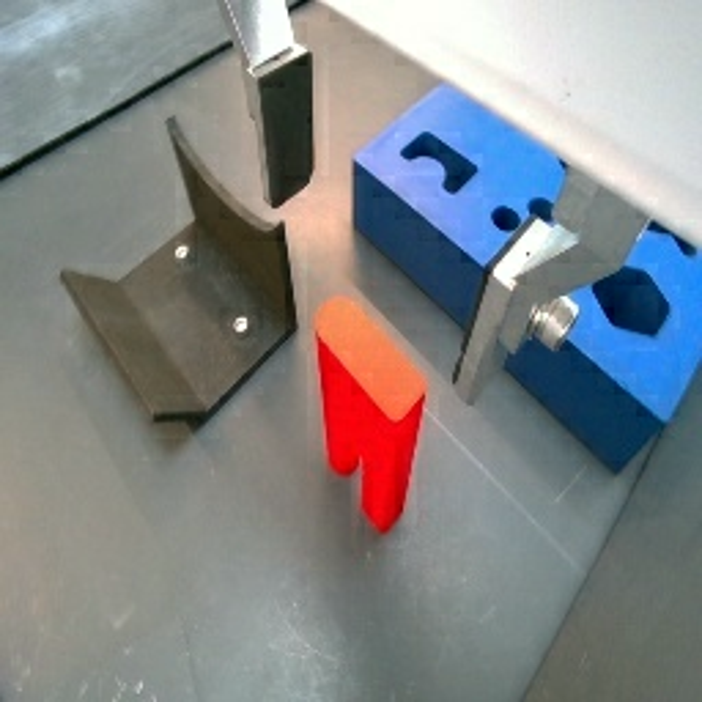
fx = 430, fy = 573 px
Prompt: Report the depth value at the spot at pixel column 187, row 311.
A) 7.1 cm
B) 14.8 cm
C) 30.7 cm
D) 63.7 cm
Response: C

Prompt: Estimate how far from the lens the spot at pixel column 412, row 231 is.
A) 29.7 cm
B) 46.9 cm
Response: A

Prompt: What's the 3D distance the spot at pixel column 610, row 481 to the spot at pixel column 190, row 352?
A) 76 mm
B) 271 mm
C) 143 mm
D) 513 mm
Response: B

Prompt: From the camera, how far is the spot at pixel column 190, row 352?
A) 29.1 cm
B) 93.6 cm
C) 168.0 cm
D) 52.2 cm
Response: A

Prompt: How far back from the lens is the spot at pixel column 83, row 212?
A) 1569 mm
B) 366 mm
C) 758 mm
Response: B

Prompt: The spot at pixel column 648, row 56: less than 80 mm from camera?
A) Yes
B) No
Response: A

